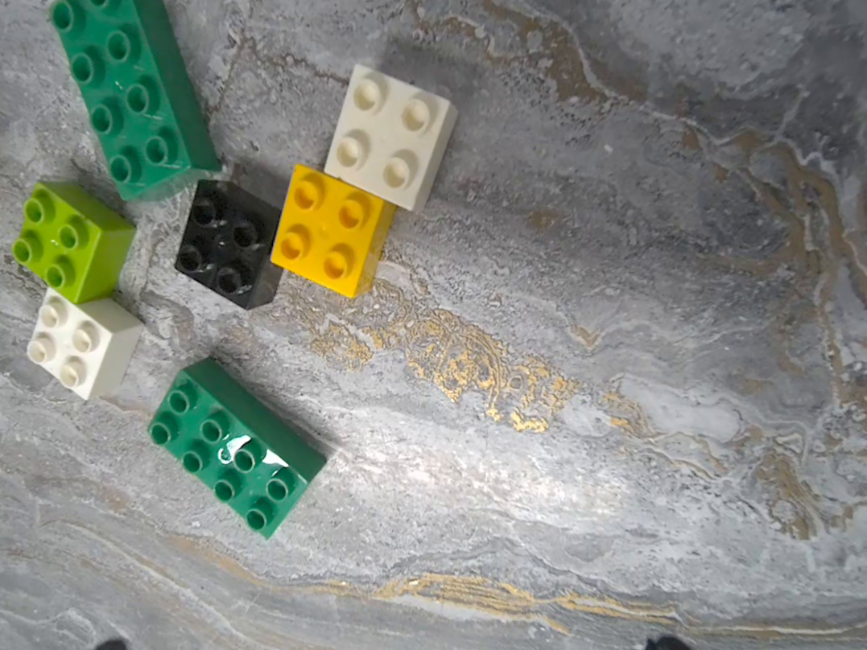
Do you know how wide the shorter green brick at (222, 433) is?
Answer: ~0.036 meters.
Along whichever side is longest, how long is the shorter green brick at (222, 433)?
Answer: ~0.062 meters.
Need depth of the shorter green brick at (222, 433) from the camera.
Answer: ~0.202 meters.
